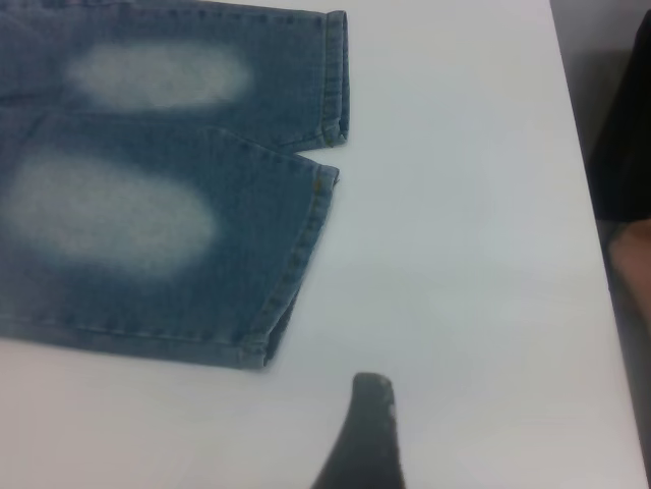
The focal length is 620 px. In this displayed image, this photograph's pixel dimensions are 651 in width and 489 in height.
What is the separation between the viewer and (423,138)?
54.0 centimetres

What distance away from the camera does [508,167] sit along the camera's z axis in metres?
0.52

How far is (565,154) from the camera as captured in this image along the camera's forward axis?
52.6 centimetres

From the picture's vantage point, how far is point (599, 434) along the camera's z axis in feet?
1.33

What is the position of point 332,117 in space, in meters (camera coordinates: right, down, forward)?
(0.011, -0.118, 0.554)

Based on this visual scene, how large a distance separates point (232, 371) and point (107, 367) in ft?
0.29

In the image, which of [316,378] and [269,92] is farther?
[269,92]

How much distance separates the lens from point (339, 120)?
550 mm

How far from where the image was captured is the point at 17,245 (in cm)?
48.1

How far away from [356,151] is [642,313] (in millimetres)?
256

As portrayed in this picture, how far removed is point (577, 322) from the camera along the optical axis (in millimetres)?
445

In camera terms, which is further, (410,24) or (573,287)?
(410,24)

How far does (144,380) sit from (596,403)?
30.5 cm

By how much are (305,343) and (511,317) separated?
149mm

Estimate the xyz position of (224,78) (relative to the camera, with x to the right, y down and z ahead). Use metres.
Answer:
(-0.089, -0.160, 0.580)

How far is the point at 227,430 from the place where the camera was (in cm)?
40.9

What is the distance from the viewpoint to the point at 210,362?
16.91 inches

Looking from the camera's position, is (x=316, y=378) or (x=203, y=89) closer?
(x=316, y=378)

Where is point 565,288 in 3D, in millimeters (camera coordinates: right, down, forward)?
(181, 29, 460)

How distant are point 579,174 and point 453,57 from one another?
6.58 inches

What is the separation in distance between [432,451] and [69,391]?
0.807ft
